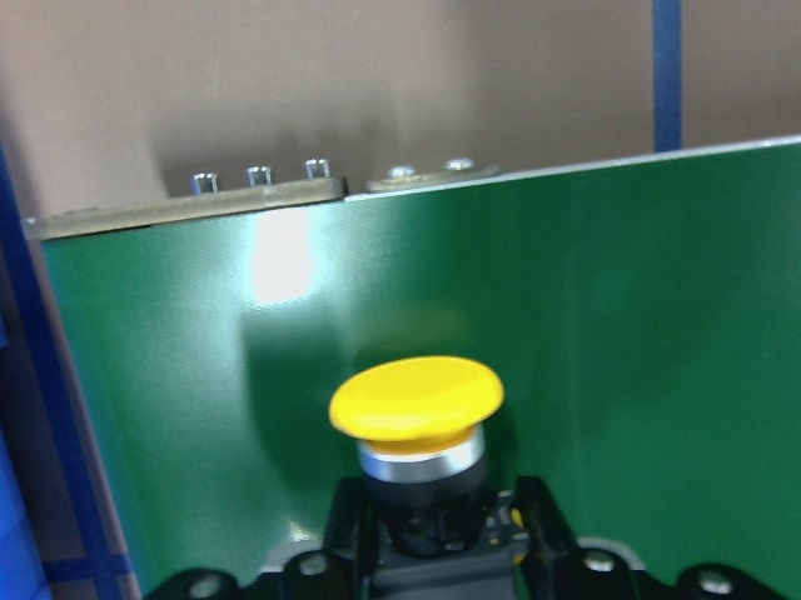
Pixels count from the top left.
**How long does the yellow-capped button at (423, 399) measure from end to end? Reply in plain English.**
The longest side of the yellow-capped button at (423, 399) is approximately 41 mm.

